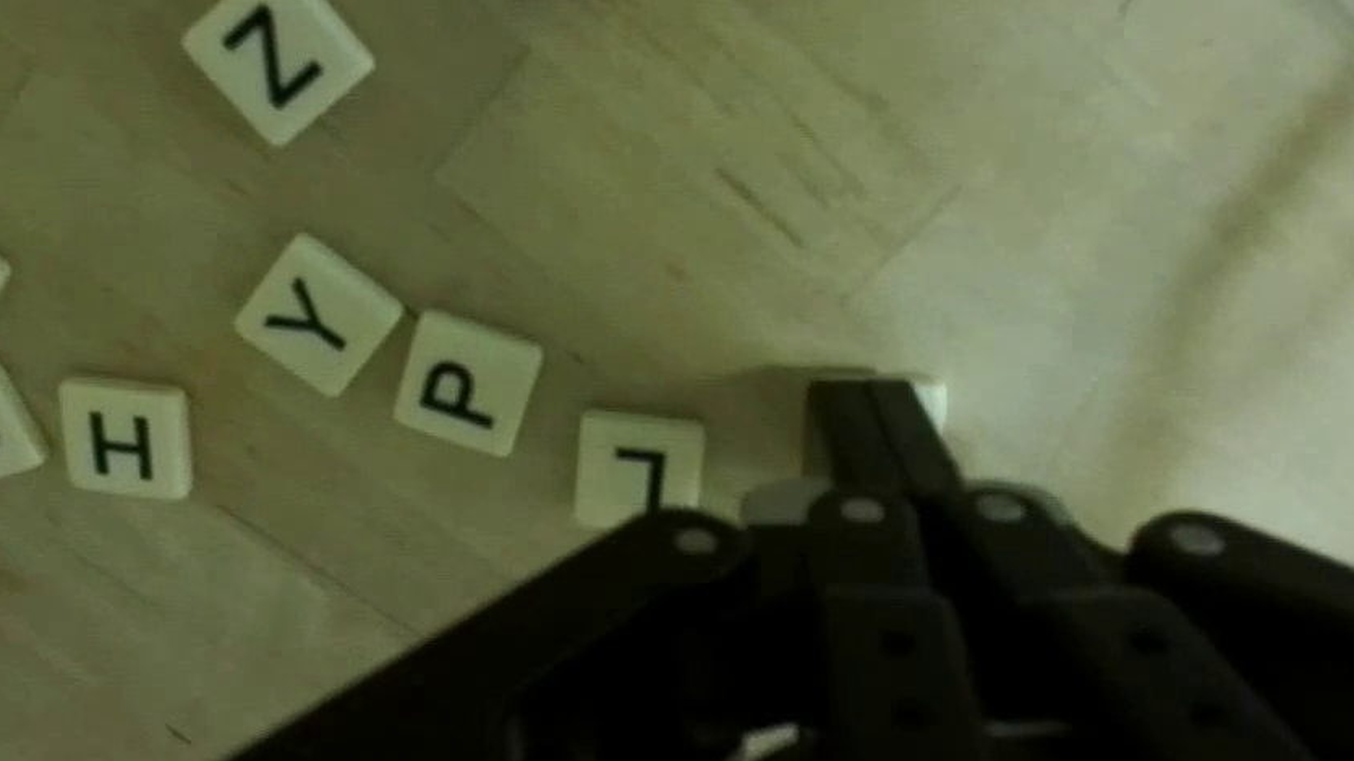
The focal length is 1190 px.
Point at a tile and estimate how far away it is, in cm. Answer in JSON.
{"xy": [318, 318], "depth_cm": 17.2}
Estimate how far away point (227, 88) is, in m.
0.16
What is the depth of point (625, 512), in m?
0.18
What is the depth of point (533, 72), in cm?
15.9
